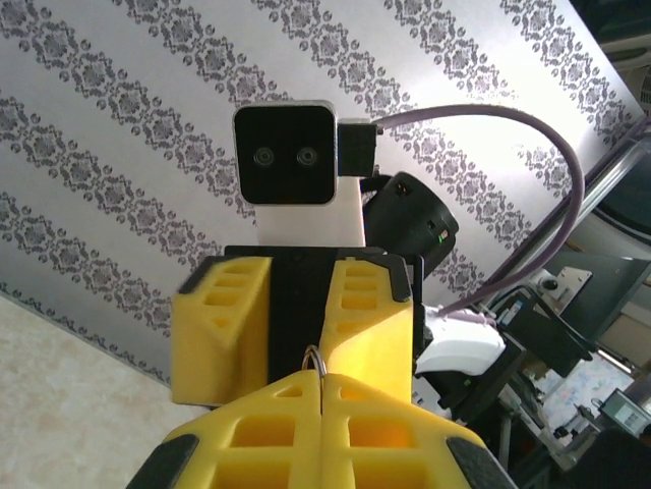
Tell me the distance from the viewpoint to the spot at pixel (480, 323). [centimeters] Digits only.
46.0
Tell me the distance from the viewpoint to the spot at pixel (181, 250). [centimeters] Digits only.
69.0
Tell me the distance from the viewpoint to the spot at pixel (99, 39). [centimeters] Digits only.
57.7
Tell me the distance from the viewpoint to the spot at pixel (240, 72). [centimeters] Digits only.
61.8
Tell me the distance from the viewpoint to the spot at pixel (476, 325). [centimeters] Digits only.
45.0
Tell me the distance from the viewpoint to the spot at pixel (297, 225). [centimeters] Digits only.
18.7
